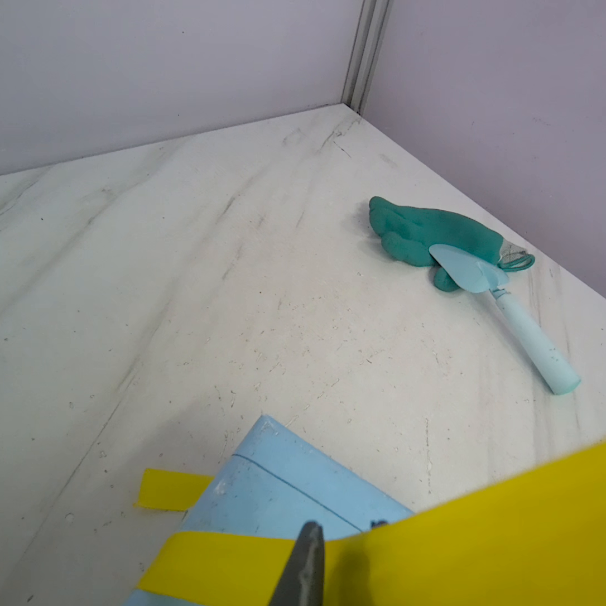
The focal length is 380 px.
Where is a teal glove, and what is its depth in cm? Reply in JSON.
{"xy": [411, 229], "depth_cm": 41.0}
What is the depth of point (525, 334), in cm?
36.3
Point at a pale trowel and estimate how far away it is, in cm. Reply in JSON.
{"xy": [474, 273], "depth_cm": 38.6}
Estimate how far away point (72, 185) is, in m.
0.335
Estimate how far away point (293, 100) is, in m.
0.563
